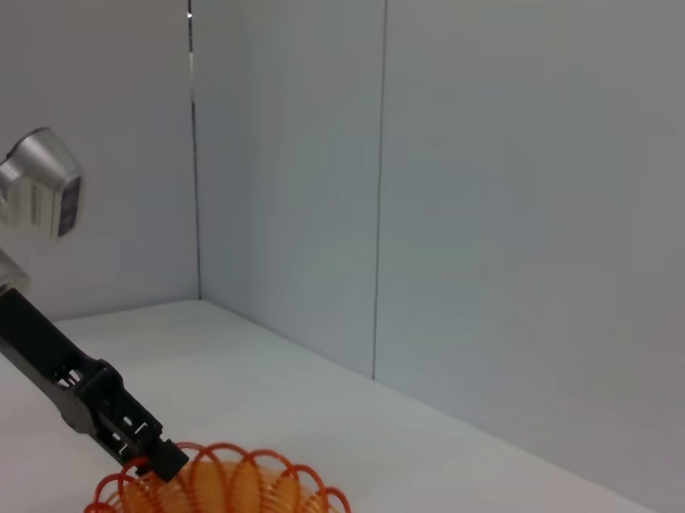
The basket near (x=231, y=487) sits 39.7 centimetres from the camera.
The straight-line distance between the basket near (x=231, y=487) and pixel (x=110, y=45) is 56.5 centimetres.
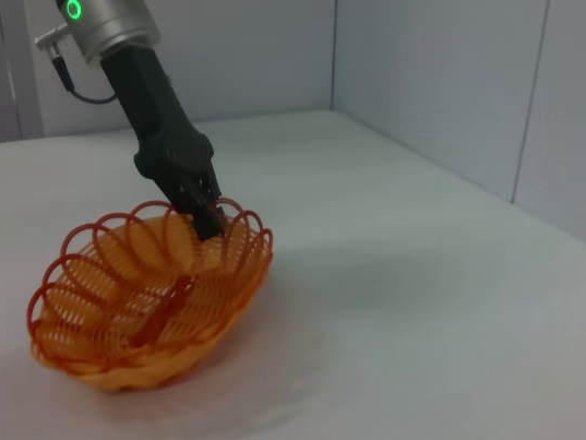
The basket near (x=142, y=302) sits 43.2 centimetres from the camera.
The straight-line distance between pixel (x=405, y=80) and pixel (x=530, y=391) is 44.3 centimetres.
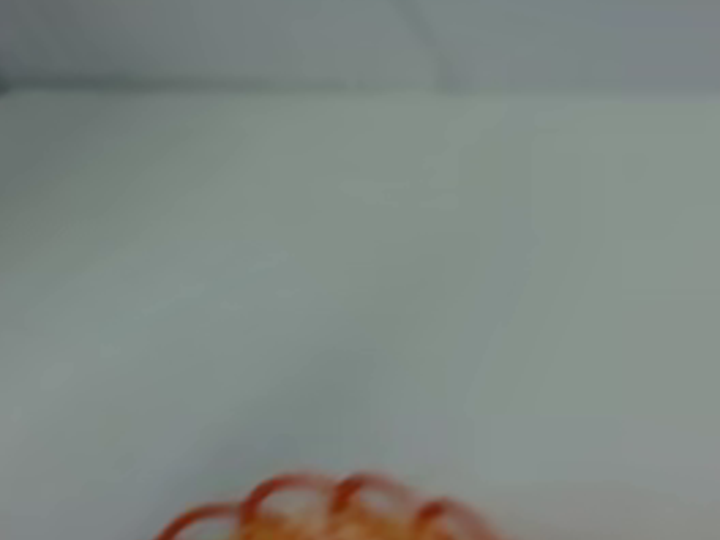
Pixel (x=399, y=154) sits 61.7 centimetres from the camera.
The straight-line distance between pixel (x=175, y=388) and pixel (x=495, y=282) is 12.9 centimetres.
